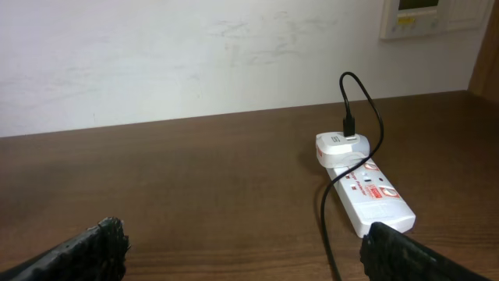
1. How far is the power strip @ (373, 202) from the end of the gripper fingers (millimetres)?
248 millimetres in a straight line.
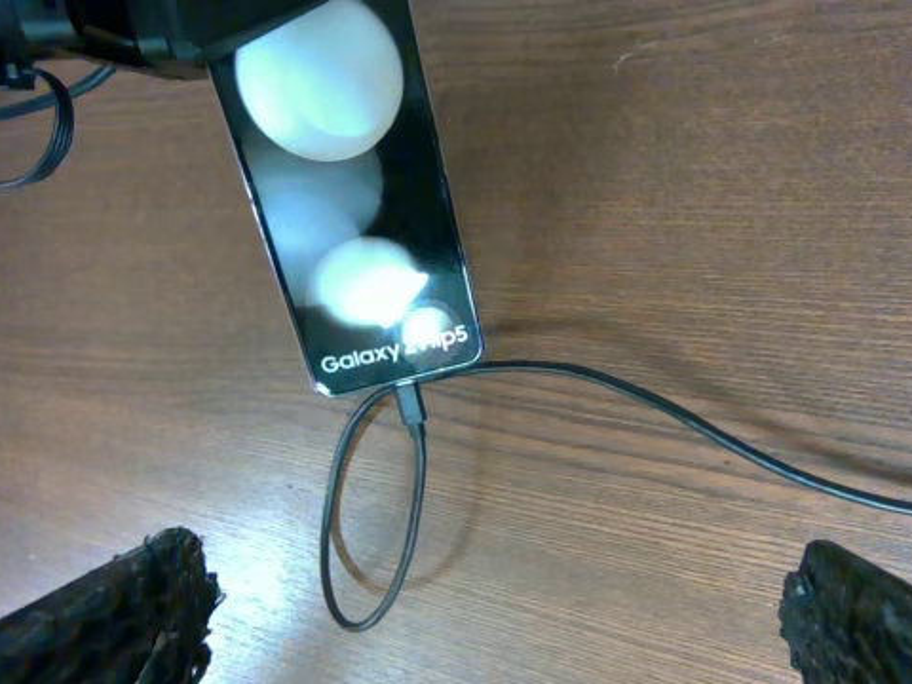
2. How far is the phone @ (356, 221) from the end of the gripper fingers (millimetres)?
154 millimetres in a straight line.
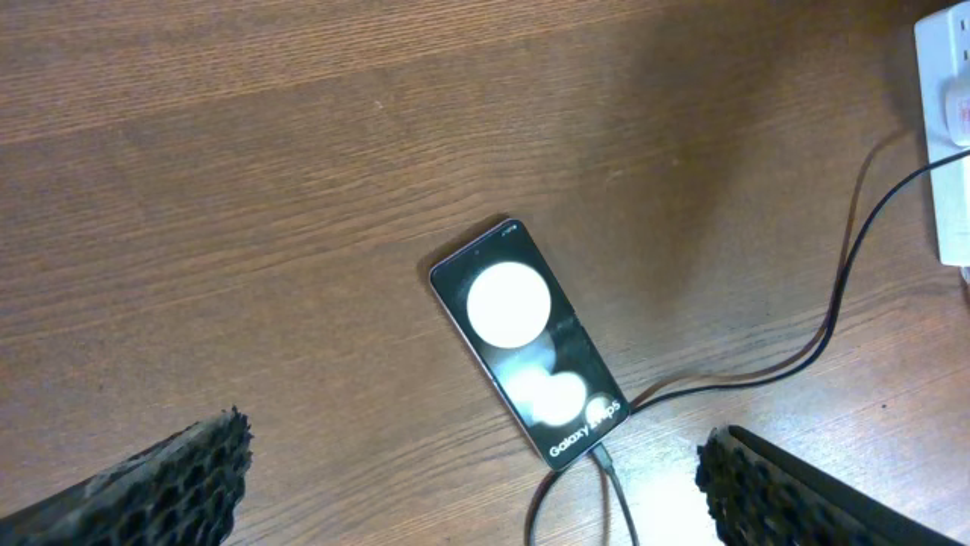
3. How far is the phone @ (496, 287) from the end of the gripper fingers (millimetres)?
222 millimetres in a straight line.
